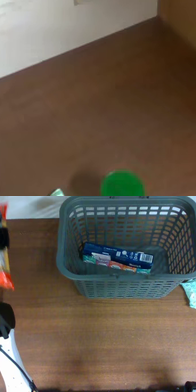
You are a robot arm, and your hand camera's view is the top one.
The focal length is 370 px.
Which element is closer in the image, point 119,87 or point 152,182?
point 152,182

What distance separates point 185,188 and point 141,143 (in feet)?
0.363

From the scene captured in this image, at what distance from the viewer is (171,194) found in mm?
674

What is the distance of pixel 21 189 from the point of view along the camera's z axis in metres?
0.677

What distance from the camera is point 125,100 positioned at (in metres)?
0.803

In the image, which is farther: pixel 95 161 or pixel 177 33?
pixel 177 33

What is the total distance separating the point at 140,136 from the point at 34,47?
309mm

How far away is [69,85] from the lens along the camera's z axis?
0.831 metres

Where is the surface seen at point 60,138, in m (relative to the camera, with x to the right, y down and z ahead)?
(-0.076, 0.080, 0.746)

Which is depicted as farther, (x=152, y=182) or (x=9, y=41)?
(x=9, y=41)

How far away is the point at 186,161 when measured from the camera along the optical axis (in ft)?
2.339

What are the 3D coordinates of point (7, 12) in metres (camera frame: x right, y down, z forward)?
(-0.187, -0.178, 0.736)

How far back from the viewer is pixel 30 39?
818 mm

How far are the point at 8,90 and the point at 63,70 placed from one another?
0.136 m

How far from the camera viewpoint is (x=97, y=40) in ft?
3.024

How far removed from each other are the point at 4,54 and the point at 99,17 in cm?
24.3

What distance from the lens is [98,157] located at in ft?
2.355

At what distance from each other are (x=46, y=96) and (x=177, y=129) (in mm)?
277

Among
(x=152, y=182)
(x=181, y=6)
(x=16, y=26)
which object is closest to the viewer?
(x=152, y=182)

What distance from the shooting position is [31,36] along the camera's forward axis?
812 millimetres

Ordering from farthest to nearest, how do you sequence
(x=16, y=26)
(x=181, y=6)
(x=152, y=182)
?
(x=181, y=6) → (x=16, y=26) → (x=152, y=182)

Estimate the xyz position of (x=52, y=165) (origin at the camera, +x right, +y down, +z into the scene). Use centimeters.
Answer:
(-8.7, 12.7, 70.7)

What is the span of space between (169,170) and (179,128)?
9.5 centimetres
